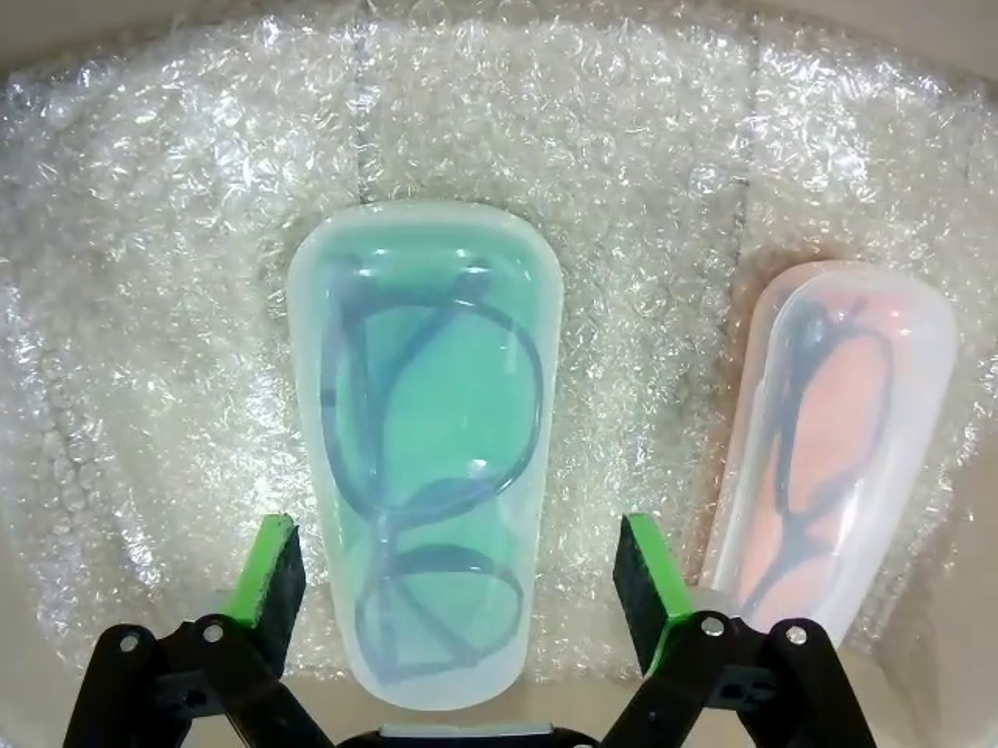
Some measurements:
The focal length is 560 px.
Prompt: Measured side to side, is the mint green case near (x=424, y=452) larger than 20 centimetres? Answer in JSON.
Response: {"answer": false}

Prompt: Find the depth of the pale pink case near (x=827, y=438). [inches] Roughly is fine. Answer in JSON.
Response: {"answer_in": 5}

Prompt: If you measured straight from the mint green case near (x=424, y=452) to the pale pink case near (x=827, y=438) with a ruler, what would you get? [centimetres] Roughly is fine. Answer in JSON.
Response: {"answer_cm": 11}

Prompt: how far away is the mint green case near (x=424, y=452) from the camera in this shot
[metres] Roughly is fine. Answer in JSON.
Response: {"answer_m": 0.13}

